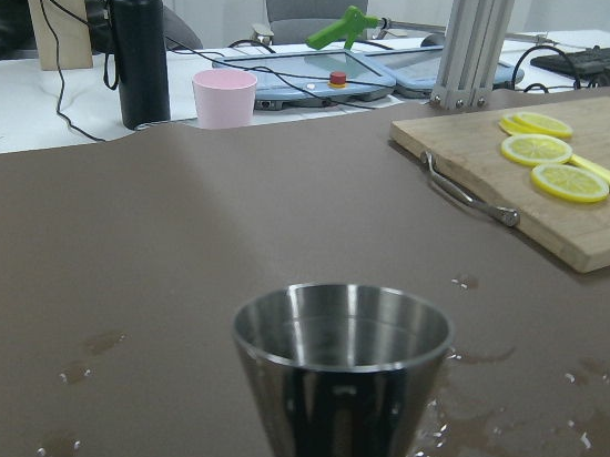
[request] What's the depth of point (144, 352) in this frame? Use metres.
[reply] Somewhere near 0.267 metres.
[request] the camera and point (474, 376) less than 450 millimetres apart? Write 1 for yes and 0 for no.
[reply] 1
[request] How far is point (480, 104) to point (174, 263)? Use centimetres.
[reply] About 43.6 centimetres, straight-line.
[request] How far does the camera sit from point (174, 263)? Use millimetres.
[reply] 331 millimetres or so.
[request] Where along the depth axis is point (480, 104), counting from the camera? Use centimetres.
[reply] It's 60.9 centimetres away.
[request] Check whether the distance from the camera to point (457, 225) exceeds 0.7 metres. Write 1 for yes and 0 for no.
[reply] 0
